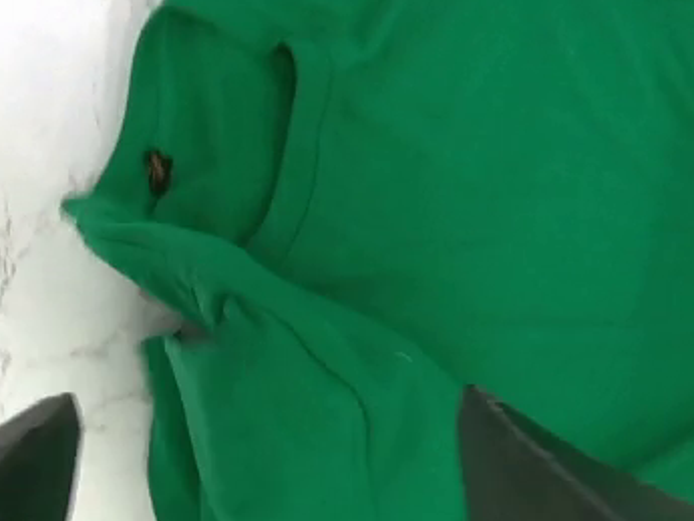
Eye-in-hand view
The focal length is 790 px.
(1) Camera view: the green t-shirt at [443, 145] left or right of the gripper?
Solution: Going by the photo, right.
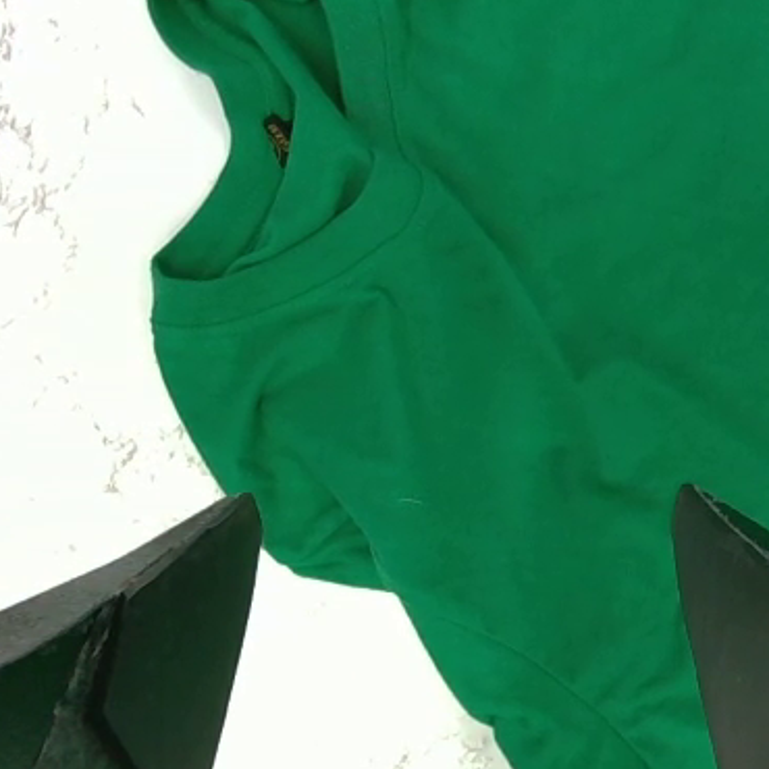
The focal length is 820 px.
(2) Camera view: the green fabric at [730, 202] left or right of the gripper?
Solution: Going by the photo, right.
